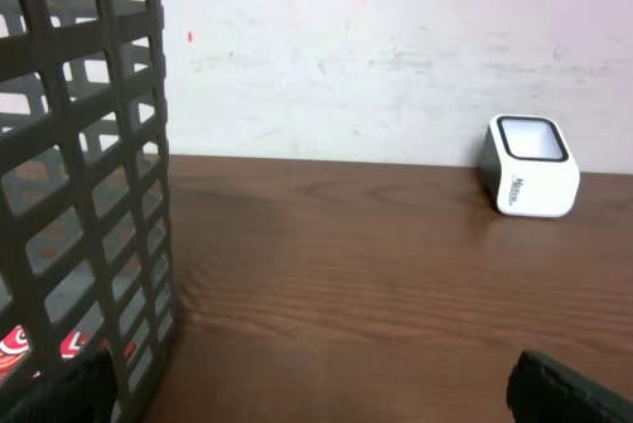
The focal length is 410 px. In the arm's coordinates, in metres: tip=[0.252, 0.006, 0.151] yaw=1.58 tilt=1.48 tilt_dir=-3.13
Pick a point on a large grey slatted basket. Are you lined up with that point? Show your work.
Large grey slatted basket: at (37, 216)
Spot straight below the gripper: below the image
Offset right in the image ≈ -0.084 m
Offset up in the image ≈ 0.043 m
Image right, in the arm's axes = (cos(yaw), sin(yaw)) = (cos(1.58), sin(1.58)) = (-0.009, 1.000)
Image up, in the arm's axes = (-sin(yaw), cos(yaw)) = (-1.000, -0.009)
Move = offset right * image right + offset up * image up = -0.084 * (-0.009, 1.000) + 0.043 * (-1.000, -0.009) = (-0.042, -0.084) m
Goal = tip + move = (0.252, 0.006) + (-0.042, -0.084) = (0.210, -0.078) m
Length of the move = sqrt((-0.042)^2 + (-0.084)^2) = 0.094 m
Lined up (within 0.02 m)? 0.094 >= 0.02, so no
